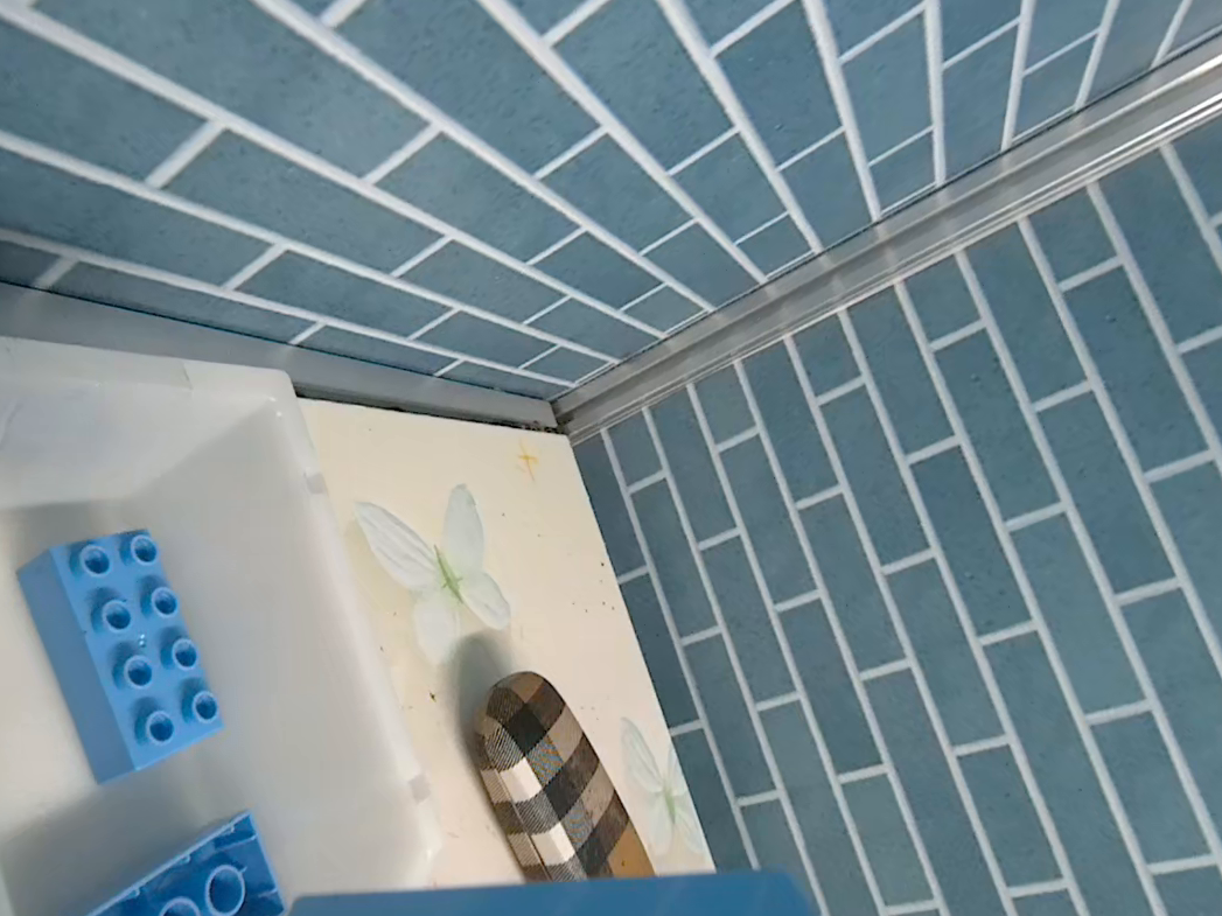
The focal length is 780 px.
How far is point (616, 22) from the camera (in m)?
0.264
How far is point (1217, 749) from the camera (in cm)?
48.4
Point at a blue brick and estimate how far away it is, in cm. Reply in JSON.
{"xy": [95, 586], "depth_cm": 22.5}
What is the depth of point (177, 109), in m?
0.231
